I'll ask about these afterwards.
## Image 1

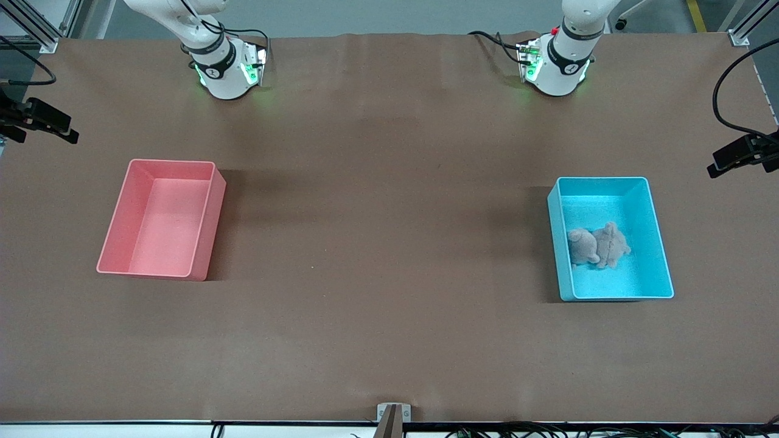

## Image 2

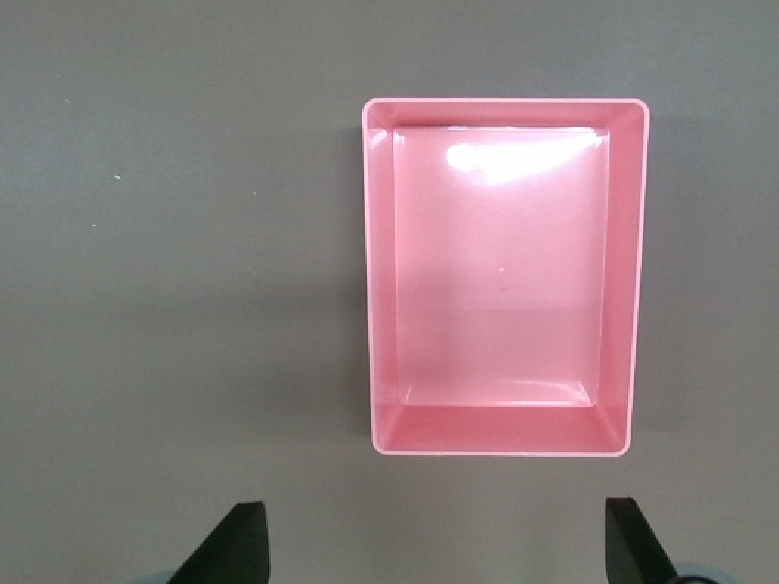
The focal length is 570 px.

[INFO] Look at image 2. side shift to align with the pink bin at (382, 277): left: 7 cm
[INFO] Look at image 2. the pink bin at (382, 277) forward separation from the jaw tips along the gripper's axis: 40 cm
